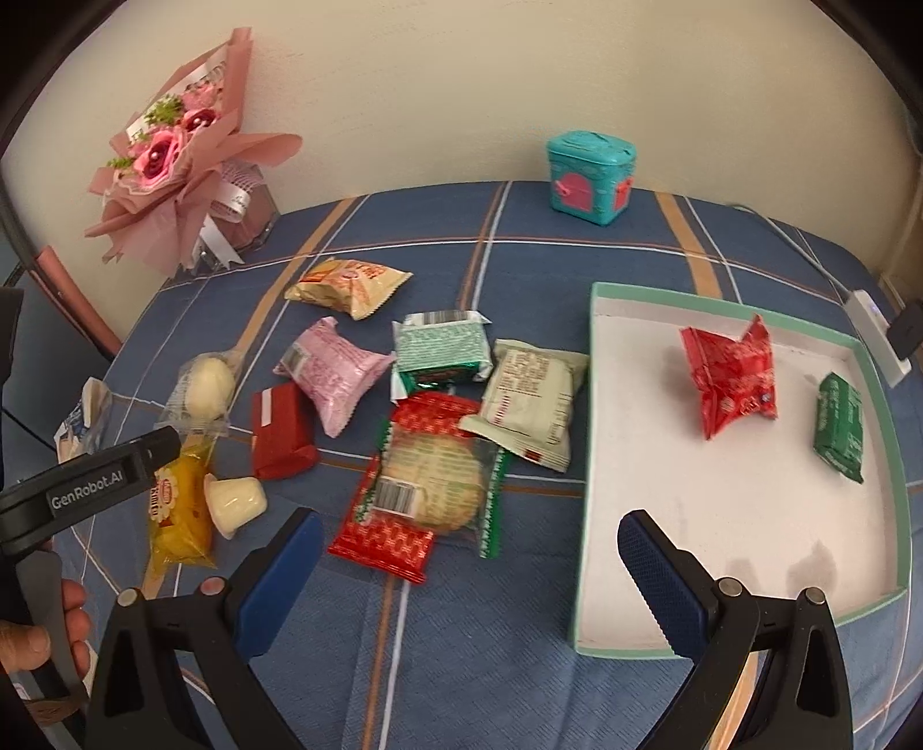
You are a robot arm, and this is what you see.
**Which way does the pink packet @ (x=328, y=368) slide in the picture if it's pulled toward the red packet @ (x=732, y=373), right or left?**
right

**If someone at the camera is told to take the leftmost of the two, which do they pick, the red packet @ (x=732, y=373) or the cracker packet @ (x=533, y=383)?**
the cracker packet

